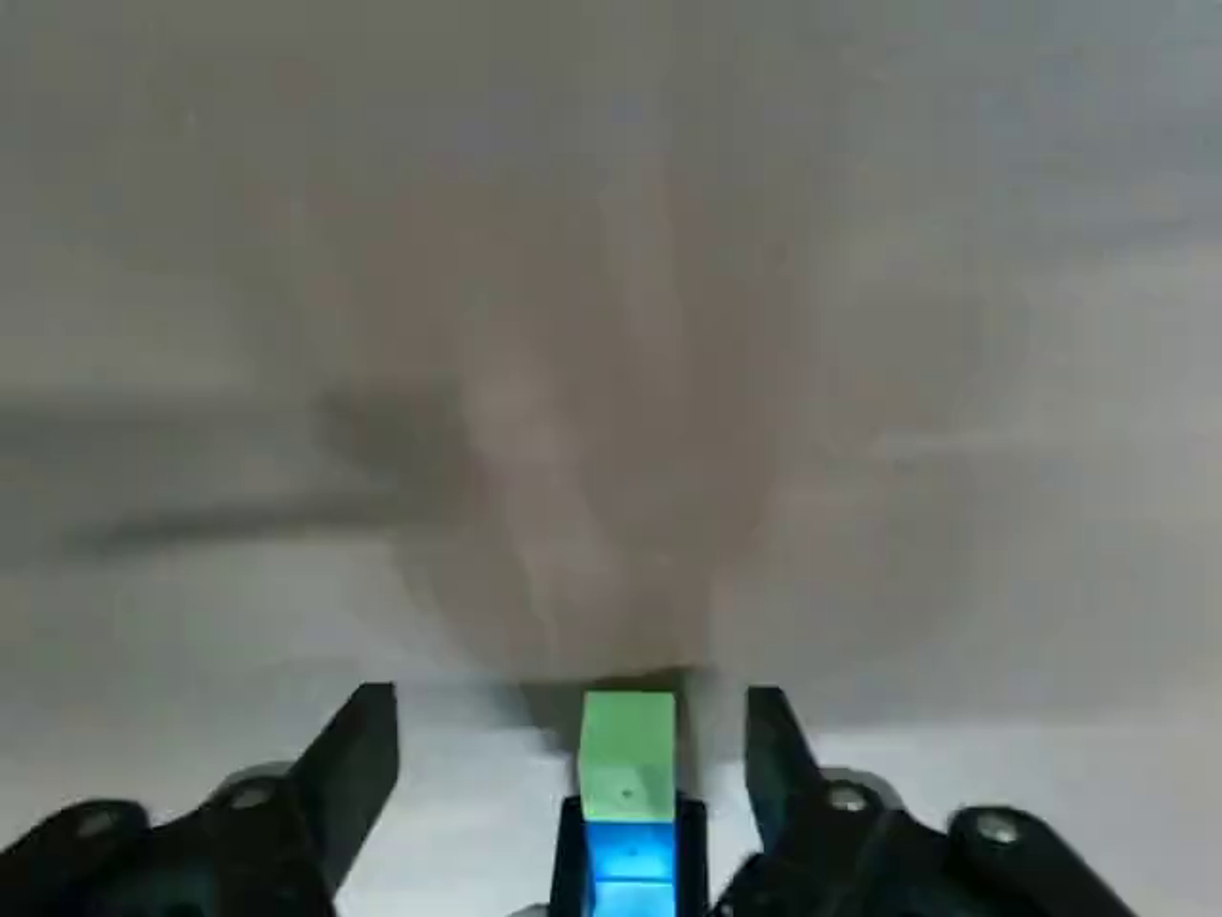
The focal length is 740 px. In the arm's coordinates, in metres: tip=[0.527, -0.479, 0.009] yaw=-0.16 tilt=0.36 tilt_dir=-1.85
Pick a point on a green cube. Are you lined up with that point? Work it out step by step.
Green cube: at (627, 755)
Where the gripper would land: (575, 709)
Gap right in the picture ≈ 0.011 m
Gap up in the picture ≈ 0.000 m
Picture right, in the arm's axes = (cos(yaw), sin(yaw)) = (cos(-0.16), sin(-0.16)) = (0.987, -0.159)
Picture up, in the arm's axes = (-sin(yaw), cos(yaw)) = (0.159, 0.987)
Move = gap right × picture right + gap up × picture up = 0.011 × (0.987, -0.159) + 0.000 × (0.159, 0.987) = (0.011, -0.002) m
Goal = tip + move = (0.527, -0.479) + (0.011, -0.002) = (0.538, -0.481) m
Distance to move = √(0.011² + (-0.002)²) = 0.011 m
Lined up (within 0.02 m)? 0.011 < 0.02, so yes
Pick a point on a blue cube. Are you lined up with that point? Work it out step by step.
Blue cube: at (631, 891)
Where the gripper would land: (575, 709)
Gap right in the picture ≈ 0.012 m
Gap up in the picture ≈ -0.033 m
Picture right, in the arm's axes = (cos(yaw), sin(yaw)) = (cos(-0.16), sin(-0.16)) = (0.987, -0.159)
Picture up, in the arm's axes = (-sin(yaw), cos(yaw)) = (0.159, 0.987)
Move = gap right × picture right + gap up × picture up = 0.012 × (0.987, -0.159) + (-0.033) × (0.159, 0.987) = (0.007, -0.034) m
Goal = tip + move = (0.527, -0.479) + (0.007, -0.034) = (0.534, -0.513) m
Distance to move = √(0.007² + (-0.034)²) = 0.035 m
Lined up (within 0.02 m)? 0.035 ≥ 0.02, so no
